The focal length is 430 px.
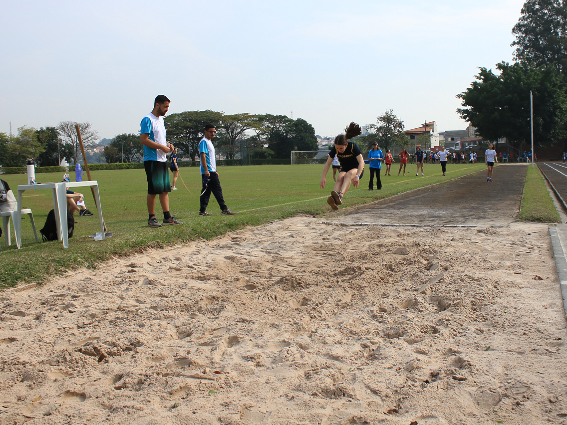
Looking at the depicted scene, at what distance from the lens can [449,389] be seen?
2.50m

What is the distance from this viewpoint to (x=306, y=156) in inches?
3023

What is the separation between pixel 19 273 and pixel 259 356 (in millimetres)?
3122

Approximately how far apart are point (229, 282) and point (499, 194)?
12.2 metres

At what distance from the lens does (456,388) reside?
251 centimetres

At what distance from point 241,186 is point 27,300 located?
15601 mm

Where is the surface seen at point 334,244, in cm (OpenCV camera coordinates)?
(75, 47, 643)

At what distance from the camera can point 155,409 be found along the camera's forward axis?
2426mm

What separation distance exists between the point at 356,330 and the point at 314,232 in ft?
13.4

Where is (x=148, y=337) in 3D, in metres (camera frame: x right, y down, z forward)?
(-1.04, 0.97, 3.34)

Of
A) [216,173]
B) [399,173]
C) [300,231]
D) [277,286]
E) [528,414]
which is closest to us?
[528,414]

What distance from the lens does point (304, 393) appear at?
100 inches

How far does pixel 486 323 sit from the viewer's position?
345 centimetres

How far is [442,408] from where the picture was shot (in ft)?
7.61

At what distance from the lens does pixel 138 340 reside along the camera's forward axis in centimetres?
327

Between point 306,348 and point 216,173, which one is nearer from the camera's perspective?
point 306,348

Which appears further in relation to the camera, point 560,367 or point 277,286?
point 277,286

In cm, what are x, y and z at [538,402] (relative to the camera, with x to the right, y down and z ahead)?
(138, 102, 232)

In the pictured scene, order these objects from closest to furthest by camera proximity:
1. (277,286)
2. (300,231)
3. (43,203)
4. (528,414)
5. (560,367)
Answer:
(528,414) → (560,367) → (277,286) → (300,231) → (43,203)

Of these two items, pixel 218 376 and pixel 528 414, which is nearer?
pixel 528 414

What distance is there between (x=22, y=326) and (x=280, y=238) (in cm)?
409

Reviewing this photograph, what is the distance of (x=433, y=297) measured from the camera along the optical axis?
4028mm

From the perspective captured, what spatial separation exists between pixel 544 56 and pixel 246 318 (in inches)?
3372
